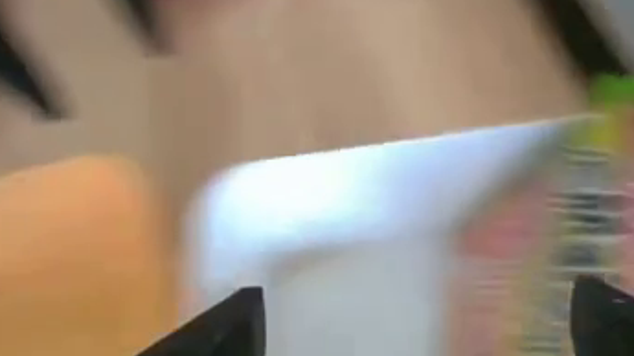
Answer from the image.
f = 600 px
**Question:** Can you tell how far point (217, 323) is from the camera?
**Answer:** about 3.5 inches

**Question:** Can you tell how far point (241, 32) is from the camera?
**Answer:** about 15.9 inches

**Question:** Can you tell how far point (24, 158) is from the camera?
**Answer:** about 15.1 inches

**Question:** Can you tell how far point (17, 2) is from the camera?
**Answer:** about 18.5 inches

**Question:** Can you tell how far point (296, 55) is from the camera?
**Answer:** about 15.0 inches

